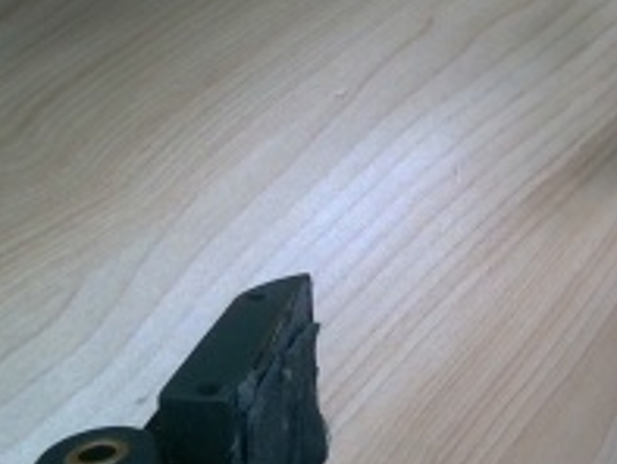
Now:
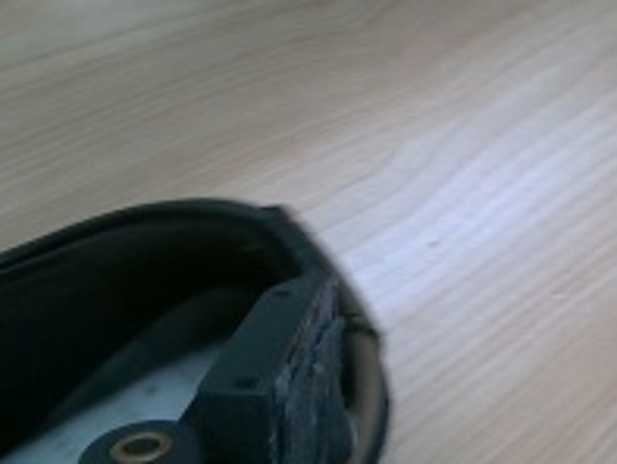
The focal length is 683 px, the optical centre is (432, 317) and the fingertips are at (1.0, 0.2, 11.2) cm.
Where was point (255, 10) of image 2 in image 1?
out of view
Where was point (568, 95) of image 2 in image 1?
[295, 169]
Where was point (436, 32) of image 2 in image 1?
[115, 122]
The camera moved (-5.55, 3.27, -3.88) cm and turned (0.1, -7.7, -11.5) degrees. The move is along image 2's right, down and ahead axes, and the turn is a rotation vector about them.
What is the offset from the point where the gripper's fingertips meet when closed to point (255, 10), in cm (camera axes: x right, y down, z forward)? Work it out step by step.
In image 1: out of view, so can't triangulate
Depth ≈ 23.9 cm
Right of the camera = (x − centre x) × depth / focal length = (255 − 432) × 23.9 / 683 = -6.2 cm
Down from the camera = (y − centre y) × depth / focal length = (10 − 317) × 23.9 / 683 = -10.7 cm
Offset = (right, down, depth) − fingertips = (-6.2, -10.7, 23.9) − (1.0, 0.2, 11.2) = (-7.2, -10.9, 12.7) cm
Would closing now pinch that exact spot? no
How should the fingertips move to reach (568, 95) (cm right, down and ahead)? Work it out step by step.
In image 1: (295, 169)
Lens distortion: small
Corrected for the turn = (295, 169) rotated by (-0.1, 7.7, 11.5) degrees = (419, 158)
Shift in x = 419 − 568 = -149 px
Pixels from centre = 419 − 432 = -13 px
Depth = (focal length × move right − pixels from centre × move ahead) / shift = (683 × (-5.55) − (-13) × (-3.88)) / (-149) = (-3790.65 − 50.44) / (-149) = -3841.09 / (-149) = 25.8 cm
Right of the camera = (x − centre x) × depth / focal length = (568 − 432) × 25.8 / 683 = 5.1 cm
Down from the camera = (y − centre y) × depth / focal length = (95 − 317) × 25.8 / 683 = -8.4 cm
Offset = (right, down, depth) − fingertips = (5.1, -8.4, 25.8) − (1.0, 0.2, 11.2) = (4.1, -8.6, 14.6) cm
Would closing now pinch that exact spot? no
